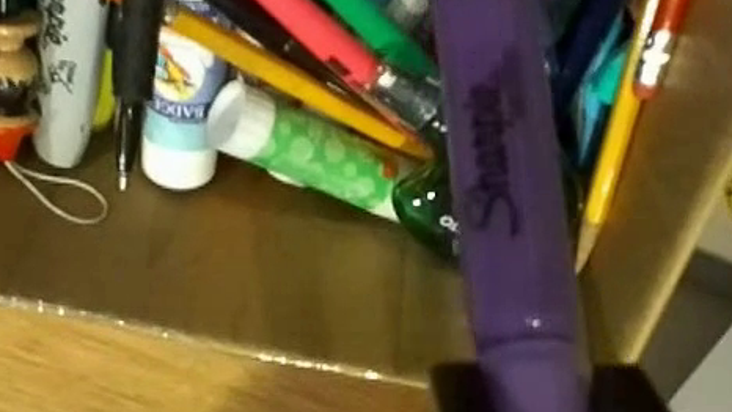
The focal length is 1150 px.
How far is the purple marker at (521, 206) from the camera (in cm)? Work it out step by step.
True span: about 1.6 cm
Edges: (455, 214), (564, 202)
Span in pixels = sqrt((564 - 455)^2 + (214 - 202)^2) = 110 px
Distance = focal length * true span / span in pixels = 1150 * 1.6 / 110 = 16.7 cm
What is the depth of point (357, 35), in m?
0.305
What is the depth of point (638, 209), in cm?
30.8
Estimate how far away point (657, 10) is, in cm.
29.9
